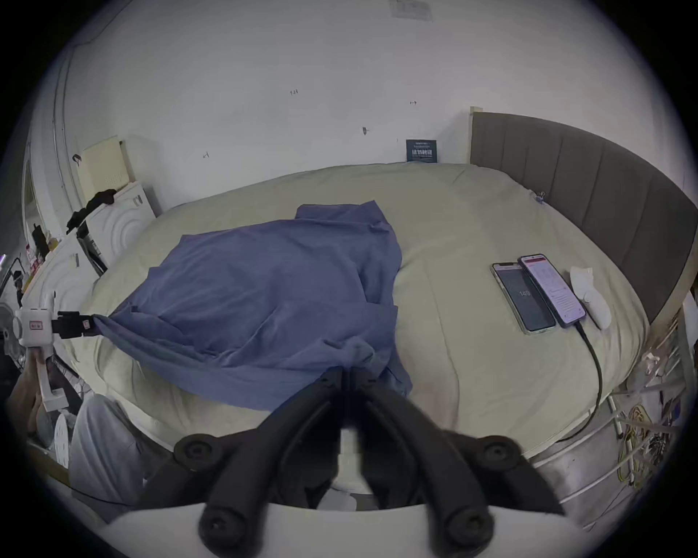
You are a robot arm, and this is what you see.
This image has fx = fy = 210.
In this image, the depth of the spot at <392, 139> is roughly 928 mm.
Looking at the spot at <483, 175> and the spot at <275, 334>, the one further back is the spot at <483, 175>.
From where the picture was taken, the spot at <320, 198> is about 605 mm away.
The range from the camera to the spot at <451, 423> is 165 mm.
